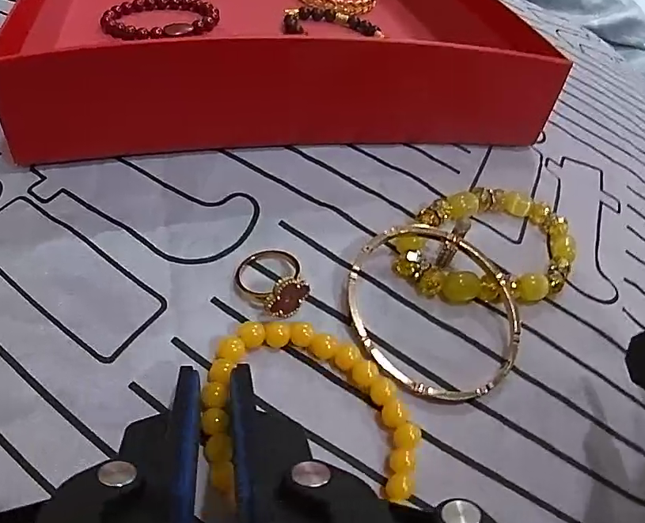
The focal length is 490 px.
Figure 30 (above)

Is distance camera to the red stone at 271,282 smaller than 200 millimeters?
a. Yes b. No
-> a. Yes
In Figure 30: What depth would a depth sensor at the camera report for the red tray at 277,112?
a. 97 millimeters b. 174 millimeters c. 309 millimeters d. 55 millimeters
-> b. 174 millimeters
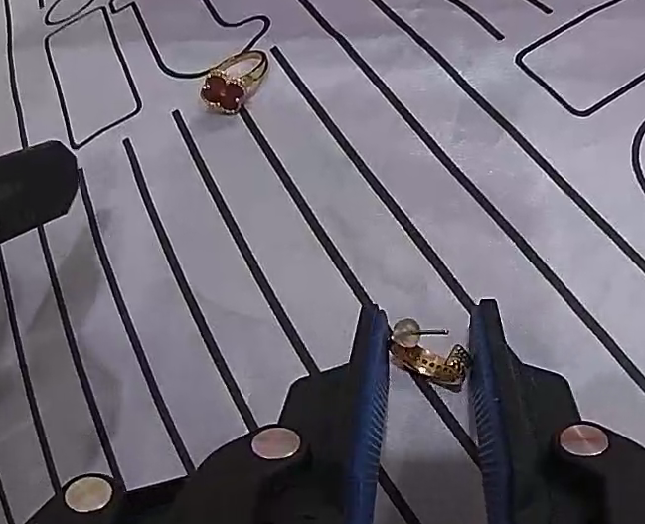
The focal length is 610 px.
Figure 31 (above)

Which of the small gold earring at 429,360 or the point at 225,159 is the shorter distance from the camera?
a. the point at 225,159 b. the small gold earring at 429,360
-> b. the small gold earring at 429,360
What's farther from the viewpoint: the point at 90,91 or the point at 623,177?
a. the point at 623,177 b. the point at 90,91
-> b. the point at 90,91
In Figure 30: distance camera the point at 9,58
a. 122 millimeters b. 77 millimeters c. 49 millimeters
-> a. 122 millimeters
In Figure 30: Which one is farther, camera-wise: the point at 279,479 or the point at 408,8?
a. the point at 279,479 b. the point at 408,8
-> b. the point at 408,8
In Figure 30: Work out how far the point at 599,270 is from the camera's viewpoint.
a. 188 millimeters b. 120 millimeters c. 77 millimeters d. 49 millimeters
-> a. 188 millimeters
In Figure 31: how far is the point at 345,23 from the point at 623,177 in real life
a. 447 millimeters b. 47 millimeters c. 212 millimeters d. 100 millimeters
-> d. 100 millimeters
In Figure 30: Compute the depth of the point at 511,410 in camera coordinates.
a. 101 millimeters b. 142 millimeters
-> b. 142 millimeters
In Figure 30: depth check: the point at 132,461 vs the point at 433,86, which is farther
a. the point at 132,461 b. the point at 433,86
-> b. the point at 433,86
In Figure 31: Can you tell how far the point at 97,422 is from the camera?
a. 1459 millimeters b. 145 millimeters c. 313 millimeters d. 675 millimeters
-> b. 145 millimeters
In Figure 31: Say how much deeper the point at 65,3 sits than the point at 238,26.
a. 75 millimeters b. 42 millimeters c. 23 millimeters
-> b. 42 millimeters
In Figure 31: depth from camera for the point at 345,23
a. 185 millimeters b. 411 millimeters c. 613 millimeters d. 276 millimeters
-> a. 185 millimeters
